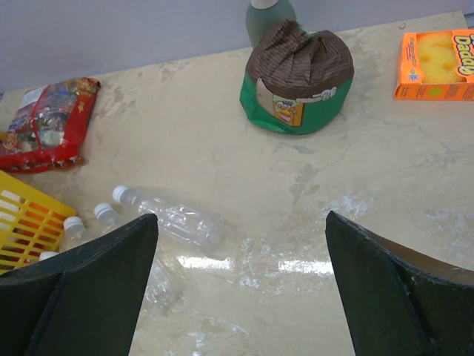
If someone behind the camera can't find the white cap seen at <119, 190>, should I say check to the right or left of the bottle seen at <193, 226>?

left

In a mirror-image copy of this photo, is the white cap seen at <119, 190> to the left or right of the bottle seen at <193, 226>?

right

